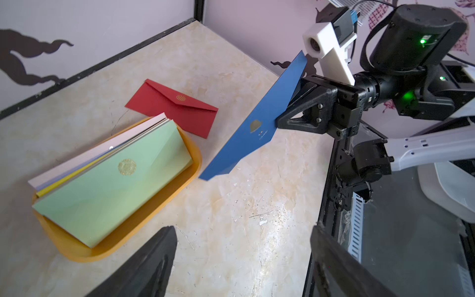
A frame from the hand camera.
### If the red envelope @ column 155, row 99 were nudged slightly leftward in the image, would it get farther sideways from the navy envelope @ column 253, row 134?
yes

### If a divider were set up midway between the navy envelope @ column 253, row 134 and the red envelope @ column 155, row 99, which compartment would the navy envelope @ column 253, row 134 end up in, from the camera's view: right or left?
right

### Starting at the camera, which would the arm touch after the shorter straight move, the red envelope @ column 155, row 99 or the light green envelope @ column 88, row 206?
the light green envelope

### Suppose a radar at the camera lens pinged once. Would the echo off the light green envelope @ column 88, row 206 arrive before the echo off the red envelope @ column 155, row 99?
yes

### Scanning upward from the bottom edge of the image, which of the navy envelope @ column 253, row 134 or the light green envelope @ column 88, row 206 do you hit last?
the navy envelope

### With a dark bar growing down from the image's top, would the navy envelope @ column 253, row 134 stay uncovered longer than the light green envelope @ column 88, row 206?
no

